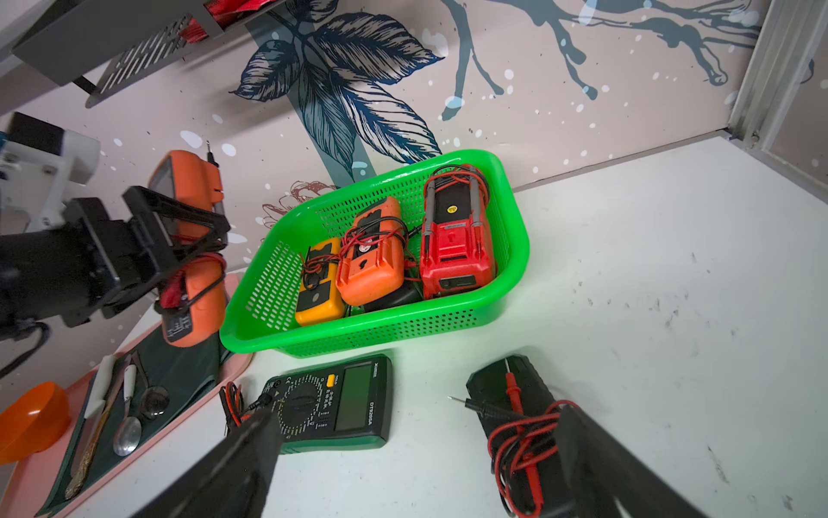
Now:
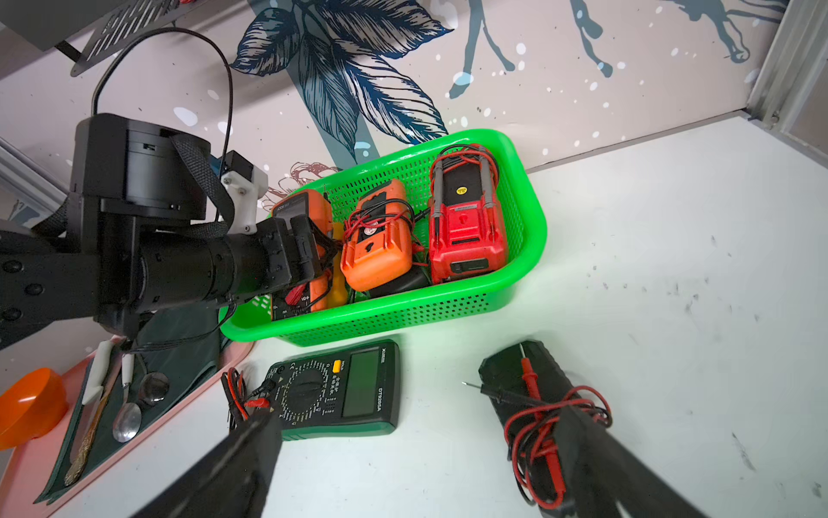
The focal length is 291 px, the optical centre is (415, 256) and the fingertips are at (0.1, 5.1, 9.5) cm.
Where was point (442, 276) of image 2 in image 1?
[432, 292]
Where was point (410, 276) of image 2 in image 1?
[402, 291]
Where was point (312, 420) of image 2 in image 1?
[306, 434]
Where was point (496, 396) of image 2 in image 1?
[480, 411]
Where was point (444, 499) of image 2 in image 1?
[431, 512]
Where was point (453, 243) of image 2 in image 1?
[442, 260]
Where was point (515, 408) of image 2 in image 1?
[498, 422]
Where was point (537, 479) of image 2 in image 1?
[516, 492]
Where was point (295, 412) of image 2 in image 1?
[289, 425]
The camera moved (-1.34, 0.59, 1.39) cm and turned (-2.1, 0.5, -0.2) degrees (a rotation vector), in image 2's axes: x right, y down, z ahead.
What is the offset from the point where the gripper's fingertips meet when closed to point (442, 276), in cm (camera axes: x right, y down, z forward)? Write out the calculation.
In image 1: (432, 292)
Lens distortion: small
Without the rotation = (432, 292) rotated by (2.1, -0.5, 0.2) degrees = (429, 281)
Shift in x = 429 - 442 = -13 px
Pixels from centre = 429 - 415 = 14 px
Depth = (focal length · move right - pixels from centre · move ahead) / shift = (291 · (-1.34) - 14 · 1.39) / (-13) = (-389.94 - 19.46) / (-13) = -409.4 / (-13) = 31.5 cm
Right of the camera ≈ 2.9 cm
Down from the camera ≈ 2.0 cm
Offset = (right, down, depth) - fingertips = (2.9, 2.0, 31.5) - (0.1, 5.1, 9.5) = (2.8, -3.1, 22.0) cm
Between the fingers? no
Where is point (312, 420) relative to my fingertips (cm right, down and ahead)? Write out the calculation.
In image 1: (306, 434)
Lens distortion: small
Without the rotation = (306, 434) rotated by (2.1, -0.5, 0.2) degrees = (305, 420)
Shift in x = 305 - 312 = -7 px, too small to triangulate
Depth by eye ≈ 29.5 cm
Right of the camera ≈ -10.4 cm
Down from the camera ≈ 15.5 cm
Offset = (right, down, depth) - fingertips = (-10.4, 15.5, 29.5) - (0.1, 5.1, 9.5) = (-10.5, 10.4, 20.0) cm
Between the fingers? no
